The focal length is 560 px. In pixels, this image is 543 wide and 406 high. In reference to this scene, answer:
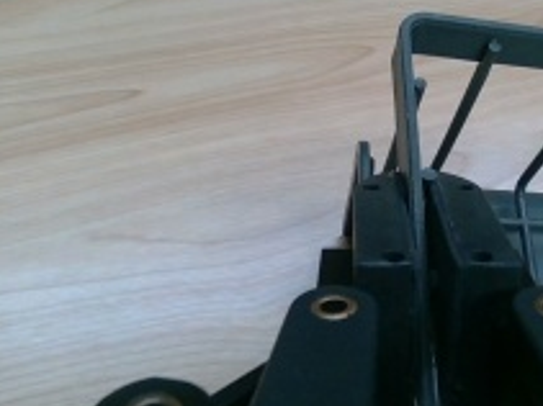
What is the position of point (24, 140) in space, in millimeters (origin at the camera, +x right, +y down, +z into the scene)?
(-88, -23, 218)

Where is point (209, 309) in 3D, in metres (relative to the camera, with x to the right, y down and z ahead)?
(-0.019, 0.035, 0.187)

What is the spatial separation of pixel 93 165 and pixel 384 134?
0.110 metres

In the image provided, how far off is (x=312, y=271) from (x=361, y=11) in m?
0.131

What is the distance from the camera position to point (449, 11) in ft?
0.839

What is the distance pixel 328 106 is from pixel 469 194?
14.1 cm

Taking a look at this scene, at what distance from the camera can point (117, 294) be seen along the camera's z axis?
19.0 centimetres

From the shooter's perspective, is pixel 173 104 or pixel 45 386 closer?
pixel 45 386

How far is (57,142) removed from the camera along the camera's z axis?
21.8 cm

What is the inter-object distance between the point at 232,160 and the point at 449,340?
0.484 feet

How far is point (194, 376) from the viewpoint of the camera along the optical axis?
17.8 cm

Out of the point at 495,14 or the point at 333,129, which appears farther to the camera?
the point at 495,14

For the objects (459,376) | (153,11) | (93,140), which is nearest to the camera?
(459,376)

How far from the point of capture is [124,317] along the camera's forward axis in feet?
0.611

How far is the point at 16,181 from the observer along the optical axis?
0.690 feet

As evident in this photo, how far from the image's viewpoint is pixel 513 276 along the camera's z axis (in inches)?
2.85

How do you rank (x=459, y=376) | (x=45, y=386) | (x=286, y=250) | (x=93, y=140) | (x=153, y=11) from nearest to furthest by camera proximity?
(x=459, y=376) → (x=45, y=386) → (x=286, y=250) → (x=93, y=140) → (x=153, y=11)

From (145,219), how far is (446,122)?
4.90 inches

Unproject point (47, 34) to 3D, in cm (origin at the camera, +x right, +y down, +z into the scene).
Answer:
(-9.0, -6.9, 24.3)

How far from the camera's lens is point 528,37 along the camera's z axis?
115 mm

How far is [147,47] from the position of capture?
24.1cm

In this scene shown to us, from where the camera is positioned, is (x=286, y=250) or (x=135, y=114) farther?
(x=135, y=114)
